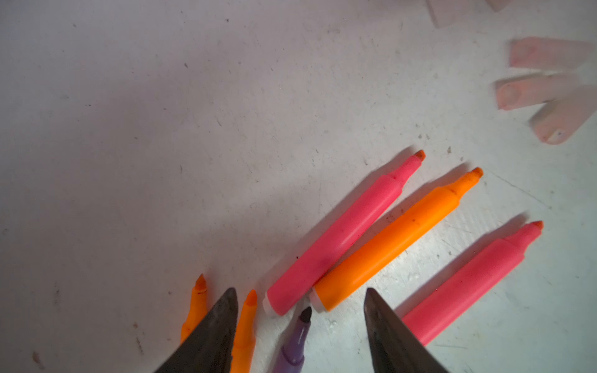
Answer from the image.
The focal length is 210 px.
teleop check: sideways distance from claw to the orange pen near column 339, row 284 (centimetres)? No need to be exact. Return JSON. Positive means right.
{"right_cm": 2}

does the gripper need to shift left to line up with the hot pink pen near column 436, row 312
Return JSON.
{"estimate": false}

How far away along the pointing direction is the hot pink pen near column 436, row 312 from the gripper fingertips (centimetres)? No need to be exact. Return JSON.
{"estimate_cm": 1}

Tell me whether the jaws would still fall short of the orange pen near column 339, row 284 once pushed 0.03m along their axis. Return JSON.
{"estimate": false}

